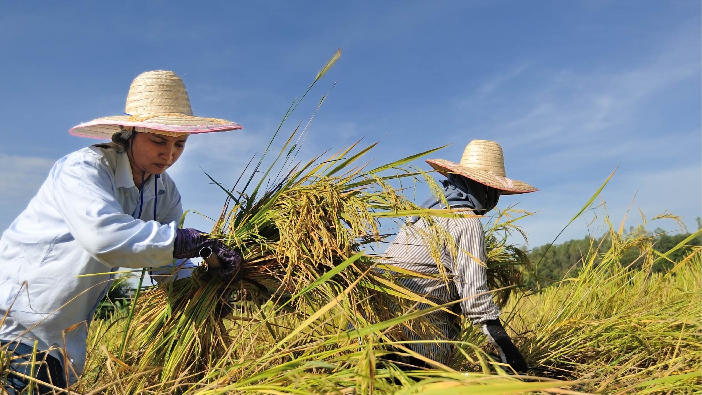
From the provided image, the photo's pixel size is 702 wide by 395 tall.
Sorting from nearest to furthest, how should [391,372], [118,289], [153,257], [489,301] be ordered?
[391,372] → [153,257] → [489,301] → [118,289]

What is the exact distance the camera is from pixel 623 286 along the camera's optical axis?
3.34 m

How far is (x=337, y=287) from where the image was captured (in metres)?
1.79

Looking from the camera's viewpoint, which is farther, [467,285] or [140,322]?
[467,285]

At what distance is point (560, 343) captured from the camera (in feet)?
9.93

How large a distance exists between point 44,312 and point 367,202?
1188mm

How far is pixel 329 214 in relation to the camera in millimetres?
1860

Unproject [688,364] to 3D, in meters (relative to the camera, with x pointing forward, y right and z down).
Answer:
(2.55, 1.58, 0.78)

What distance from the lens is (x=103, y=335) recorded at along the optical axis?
208 centimetres

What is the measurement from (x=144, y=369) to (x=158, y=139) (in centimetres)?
82

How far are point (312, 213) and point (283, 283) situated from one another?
9.7 inches

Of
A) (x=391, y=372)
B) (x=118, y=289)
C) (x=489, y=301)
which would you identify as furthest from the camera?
(x=118, y=289)

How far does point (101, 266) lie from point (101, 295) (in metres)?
0.18

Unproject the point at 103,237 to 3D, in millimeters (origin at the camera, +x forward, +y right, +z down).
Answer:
(1688, -766, 124)

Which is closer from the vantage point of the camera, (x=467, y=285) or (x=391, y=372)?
(x=391, y=372)

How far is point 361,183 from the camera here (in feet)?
6.37

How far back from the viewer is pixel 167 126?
1909 mm

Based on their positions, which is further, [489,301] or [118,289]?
[118,289]

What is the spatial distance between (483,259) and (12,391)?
6.08ft

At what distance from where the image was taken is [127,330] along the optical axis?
6.25 feet

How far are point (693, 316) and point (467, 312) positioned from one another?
4.58 ft

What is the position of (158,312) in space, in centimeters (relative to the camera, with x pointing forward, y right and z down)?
(200, -70, 42)

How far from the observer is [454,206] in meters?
2.60
